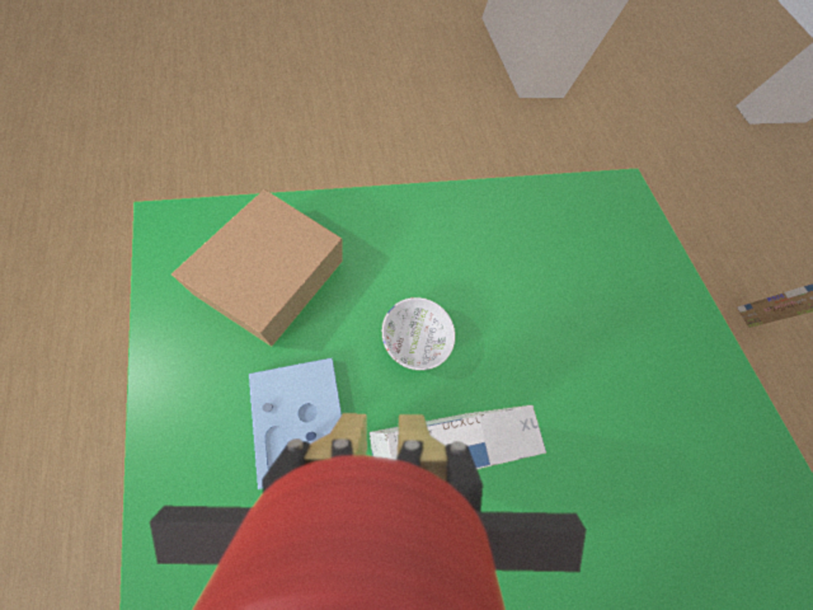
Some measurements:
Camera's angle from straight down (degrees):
23
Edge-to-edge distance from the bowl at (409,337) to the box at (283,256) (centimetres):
10
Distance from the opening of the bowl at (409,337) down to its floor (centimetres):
3
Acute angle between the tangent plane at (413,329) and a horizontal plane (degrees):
0
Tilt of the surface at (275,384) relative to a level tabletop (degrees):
0
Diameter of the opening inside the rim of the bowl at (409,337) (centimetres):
9
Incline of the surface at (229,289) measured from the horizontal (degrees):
0
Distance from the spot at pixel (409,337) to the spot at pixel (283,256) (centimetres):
19
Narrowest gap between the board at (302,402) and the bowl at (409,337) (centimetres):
7
